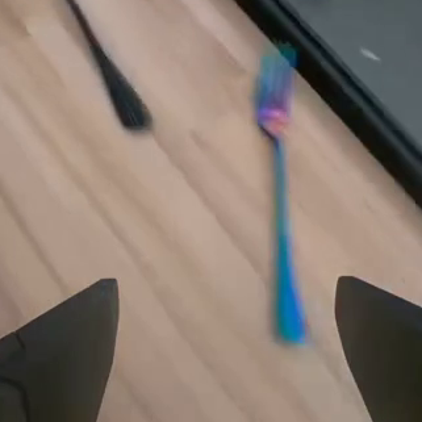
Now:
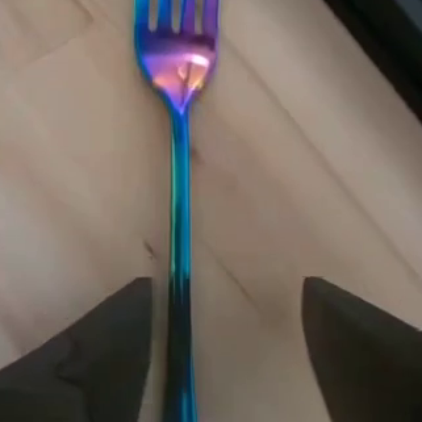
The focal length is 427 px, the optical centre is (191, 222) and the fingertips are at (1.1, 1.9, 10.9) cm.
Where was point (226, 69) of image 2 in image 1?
[295, 129]
